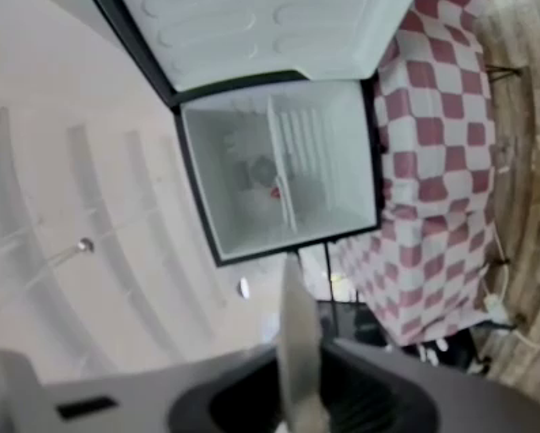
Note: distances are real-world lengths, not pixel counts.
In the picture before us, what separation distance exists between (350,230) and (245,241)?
0.919 feet

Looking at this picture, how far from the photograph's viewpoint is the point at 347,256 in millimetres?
910

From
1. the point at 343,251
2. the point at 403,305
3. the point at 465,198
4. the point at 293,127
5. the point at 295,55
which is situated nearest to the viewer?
the point at 295,55

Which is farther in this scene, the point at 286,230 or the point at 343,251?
the point at 343,251

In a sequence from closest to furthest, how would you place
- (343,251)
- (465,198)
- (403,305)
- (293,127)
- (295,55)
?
(295,55), (465,198), (403,305), (293,127), (343,251)

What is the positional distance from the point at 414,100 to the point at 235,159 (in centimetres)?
50.6

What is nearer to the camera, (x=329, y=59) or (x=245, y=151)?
(x=329, y=59)

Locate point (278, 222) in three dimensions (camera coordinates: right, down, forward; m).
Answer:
(0.025, 0.019, 0.639)

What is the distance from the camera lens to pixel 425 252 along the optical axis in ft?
1.38

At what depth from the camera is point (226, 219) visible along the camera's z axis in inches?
22.38

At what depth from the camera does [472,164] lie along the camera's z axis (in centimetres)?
36.4

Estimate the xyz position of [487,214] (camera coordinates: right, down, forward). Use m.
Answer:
(0.638, -0.029, 0.407)

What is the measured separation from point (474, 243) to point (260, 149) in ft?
2.36

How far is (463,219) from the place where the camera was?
39.8 centimetres

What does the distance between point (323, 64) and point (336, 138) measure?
0.30m

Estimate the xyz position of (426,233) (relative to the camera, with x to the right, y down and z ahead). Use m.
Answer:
(0.377, 0.033, 0.407)

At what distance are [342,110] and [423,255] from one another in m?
0.45

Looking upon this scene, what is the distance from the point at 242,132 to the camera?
2.056 ft

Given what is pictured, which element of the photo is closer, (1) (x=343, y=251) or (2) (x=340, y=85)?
(2) (x=340, y=85)

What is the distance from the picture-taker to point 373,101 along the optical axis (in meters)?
0.44

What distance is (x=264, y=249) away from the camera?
49.6 centimetres

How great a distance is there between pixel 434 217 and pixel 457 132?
0.707 feet

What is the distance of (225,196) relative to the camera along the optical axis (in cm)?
60.7
